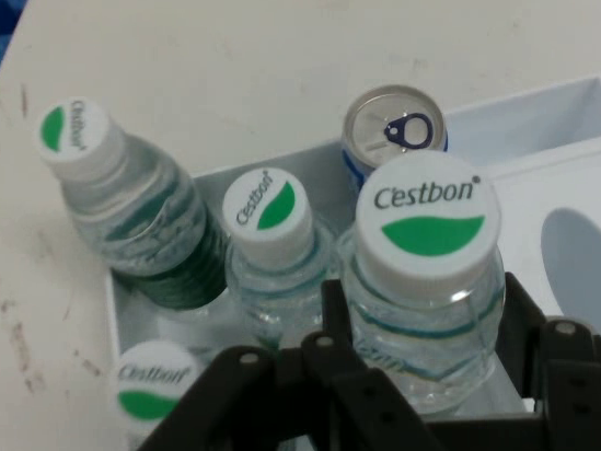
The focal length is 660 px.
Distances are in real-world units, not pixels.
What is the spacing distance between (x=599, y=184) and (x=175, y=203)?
8.57 inches

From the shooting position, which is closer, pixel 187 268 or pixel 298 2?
pixel 187 268

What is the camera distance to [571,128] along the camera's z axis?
1.324 feet

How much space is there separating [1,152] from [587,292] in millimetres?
410

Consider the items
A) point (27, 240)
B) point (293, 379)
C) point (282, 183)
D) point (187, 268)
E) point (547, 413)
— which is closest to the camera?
point (547, 413)

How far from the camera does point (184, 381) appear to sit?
218 millimetres

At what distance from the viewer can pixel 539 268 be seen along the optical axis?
0.33m

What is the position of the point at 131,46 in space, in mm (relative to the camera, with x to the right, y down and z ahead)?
(-131, -139, 524)

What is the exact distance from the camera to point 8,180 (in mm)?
487

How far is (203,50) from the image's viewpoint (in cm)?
51.3

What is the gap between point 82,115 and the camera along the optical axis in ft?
0.90

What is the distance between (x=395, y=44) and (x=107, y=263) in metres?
0.28

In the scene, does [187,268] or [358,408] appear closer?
[358,408]

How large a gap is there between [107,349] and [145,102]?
0.19 meters

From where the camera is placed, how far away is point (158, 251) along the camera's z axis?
1.059 ft

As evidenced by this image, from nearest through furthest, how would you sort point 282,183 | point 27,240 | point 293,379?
point 293,379, point 282,183, point 27,240

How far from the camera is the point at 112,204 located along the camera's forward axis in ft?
0.97

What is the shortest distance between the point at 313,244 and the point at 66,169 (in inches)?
4.09

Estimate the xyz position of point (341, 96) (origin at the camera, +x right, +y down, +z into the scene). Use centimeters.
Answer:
(2.9, -9.3, 47.8)

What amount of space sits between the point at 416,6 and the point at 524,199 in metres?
0.22

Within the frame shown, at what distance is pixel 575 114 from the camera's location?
39.1 centimetres

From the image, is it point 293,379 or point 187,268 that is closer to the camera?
point 293,379

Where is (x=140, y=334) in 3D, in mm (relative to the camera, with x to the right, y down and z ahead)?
(-92, 63, 384)
